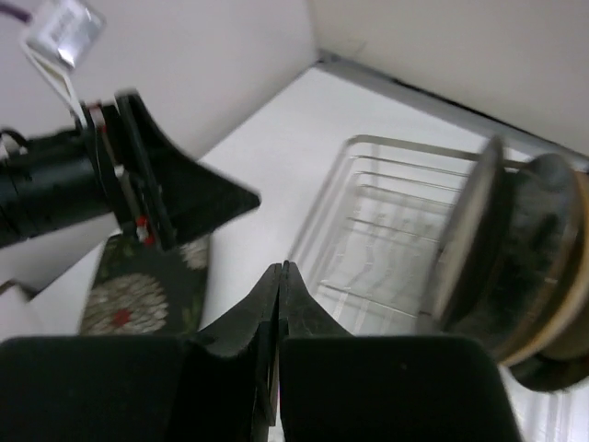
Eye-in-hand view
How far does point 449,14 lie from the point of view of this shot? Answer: Around 56.9 cm.
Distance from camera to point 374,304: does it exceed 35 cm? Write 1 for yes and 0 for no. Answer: 1
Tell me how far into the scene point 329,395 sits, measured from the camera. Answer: Approximately 3.0 cm.
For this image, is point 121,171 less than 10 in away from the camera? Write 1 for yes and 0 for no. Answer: 1
